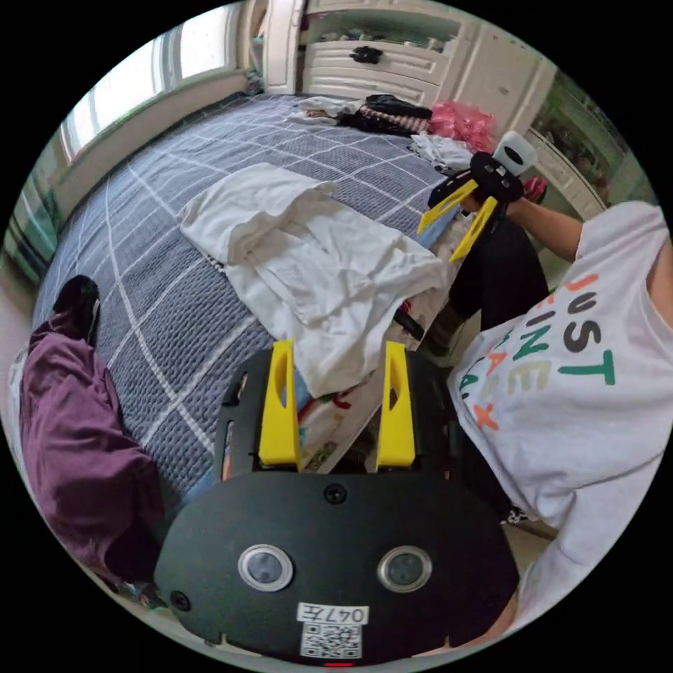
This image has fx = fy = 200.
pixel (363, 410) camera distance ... 23.5 cm.
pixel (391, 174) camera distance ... 41.4 cm.
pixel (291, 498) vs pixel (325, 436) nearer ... Pixel (291, 498).
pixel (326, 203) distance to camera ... 31.2 cm.
